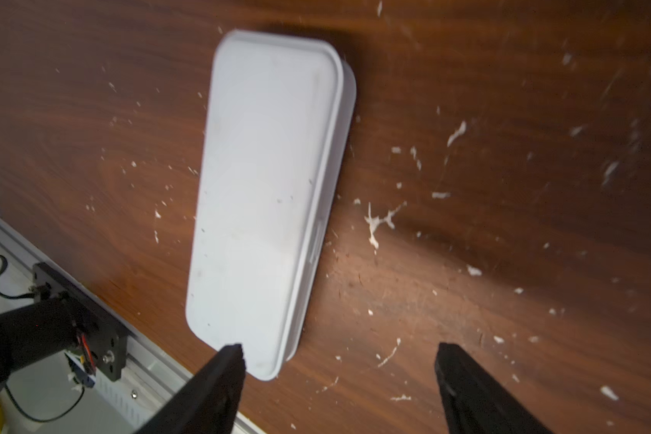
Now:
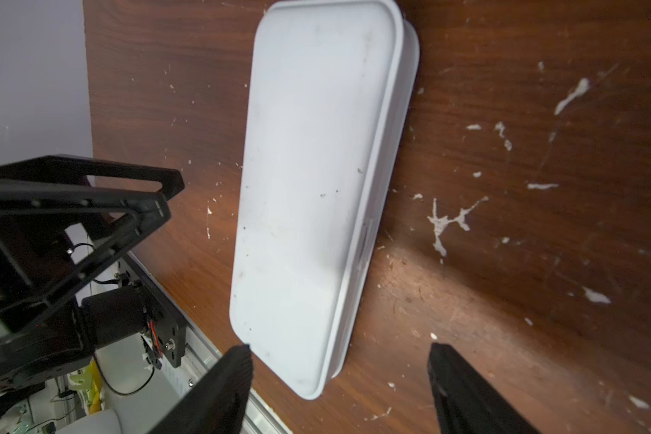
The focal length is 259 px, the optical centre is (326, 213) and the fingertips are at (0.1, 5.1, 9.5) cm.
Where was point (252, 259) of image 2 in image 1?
[211, 258]
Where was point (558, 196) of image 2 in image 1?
[450, 202]
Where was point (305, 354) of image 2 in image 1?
[263, 340]
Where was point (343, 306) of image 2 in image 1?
[297, 296]
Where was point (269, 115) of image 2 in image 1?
[229, 130]
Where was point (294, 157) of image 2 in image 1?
[253, 168]
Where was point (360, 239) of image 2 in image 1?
[311, 238]
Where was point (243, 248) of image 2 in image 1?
[202, 249]
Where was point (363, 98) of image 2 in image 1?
[312, 126]
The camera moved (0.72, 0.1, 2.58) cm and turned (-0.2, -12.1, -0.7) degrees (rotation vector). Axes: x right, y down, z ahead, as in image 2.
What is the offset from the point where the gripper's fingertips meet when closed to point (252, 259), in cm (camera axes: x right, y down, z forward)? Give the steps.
Match in image 1: (211, 258)
Lens distortion: small
Without the rotation = (211, 258) rotated by (0.2, 12.1, 0.7) degrees = (271, 253)
Disparity in x = 271 − 252 = 19 px
Pixels from centre = 271 − 326 = -55 px
Depth = (focal length × move right − pixels from centre × move ahead) ÷ disparity = (259 × 0.72 − (-55) × 2.58) ÷ 19 = (186.48 − (-141.9)) ÷ 19 = 328.38 ÷ 19 = 17.3 cm
Right of the camera ≈ -5.0 cm
Down from the camera ≈ 2.8 cm
Offset = (right, down, depth) − fingertips = (-5.0, 2.8, 17.3) − (0.1, 5.1, 9.5) = (-5.1, -2.3, 7.8) cm
Is that point where the fingertips would close? no
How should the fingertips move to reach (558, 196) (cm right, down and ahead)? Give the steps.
Match in image 1: (450, 202)
Lens distortion: small
Without the rotation = (450, 202) rotated by (0.2, 12.1, 0.7) degrees = (526, 202)
Disparity in x = 526 − 558 = -32 px
Pixels from centre = 526 − 326 = 200 px
Depth = (focal length × move right − pixels from centre × move ahead) ÷ disparity = (259 × 0.72 − 200 × 2.58) ÷ (-32) = (186.48 − 516) ÷ (-32) = -329.52 ÷ (-32) = 10.3 cm
Right of the camera = (x − centre x) × depth ÷ focal length = (558 − 326) × 10.3 ÷ 259 = 9.2 cm
Down from the camera = (y − centre y) × depth ÷ focal length = (196 − 213) × 10.3 ÷ 259 = -0.7 cm
Offset = (right, down, depth) − fingertips = (9.2, -0.7, 10.3) − (0.1, 5.1, 9.5) = (9.1, -5.8, 0.8) cm
Is that point where the fingertips would close? no
